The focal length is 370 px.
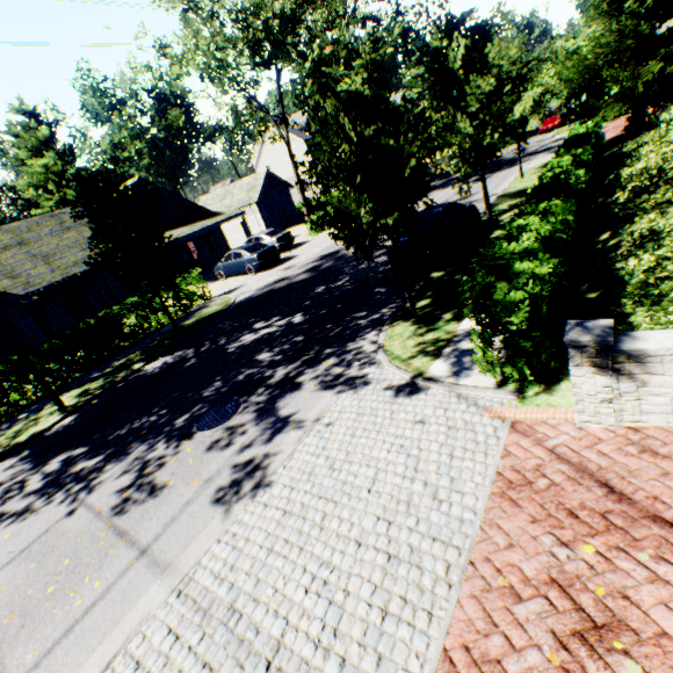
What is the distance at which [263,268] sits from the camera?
22.4 metres

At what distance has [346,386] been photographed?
769cm

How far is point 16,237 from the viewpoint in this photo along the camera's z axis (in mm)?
23854

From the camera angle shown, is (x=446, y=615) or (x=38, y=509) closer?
(x=446, y=615)

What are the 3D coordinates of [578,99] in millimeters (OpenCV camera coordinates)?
(12785, -12569, 19488)

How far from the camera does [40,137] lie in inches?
1901

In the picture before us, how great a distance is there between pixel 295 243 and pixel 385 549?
24.9m

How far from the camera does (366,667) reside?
345 centimetres

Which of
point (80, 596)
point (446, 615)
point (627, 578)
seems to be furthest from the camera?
point (80, 596)

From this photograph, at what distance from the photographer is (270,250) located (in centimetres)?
2114

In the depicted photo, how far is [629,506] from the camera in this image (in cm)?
372

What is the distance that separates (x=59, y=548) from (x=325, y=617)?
5.18 metres

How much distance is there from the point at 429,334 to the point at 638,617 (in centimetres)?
575

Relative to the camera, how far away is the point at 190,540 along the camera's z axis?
547 centimetres

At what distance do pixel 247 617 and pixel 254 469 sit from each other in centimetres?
241

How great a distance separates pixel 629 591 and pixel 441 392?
3.54 meters

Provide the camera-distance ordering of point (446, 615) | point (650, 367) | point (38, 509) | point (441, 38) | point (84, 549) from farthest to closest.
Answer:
point (441, 38)
point (38, 509)
point (84, 549)
point (650, 367)
point (446, 615)

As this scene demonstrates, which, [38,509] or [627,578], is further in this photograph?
[38,509]

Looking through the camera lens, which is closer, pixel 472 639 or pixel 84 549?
pixel 472 639

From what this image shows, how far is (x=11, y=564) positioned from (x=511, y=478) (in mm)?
8146

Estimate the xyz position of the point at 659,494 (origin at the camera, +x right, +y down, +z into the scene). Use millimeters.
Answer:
(3145, 1539, 3685)

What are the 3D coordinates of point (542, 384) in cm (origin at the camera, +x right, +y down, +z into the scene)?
(319, 74, 580)

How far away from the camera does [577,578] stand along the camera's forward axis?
3.40 m
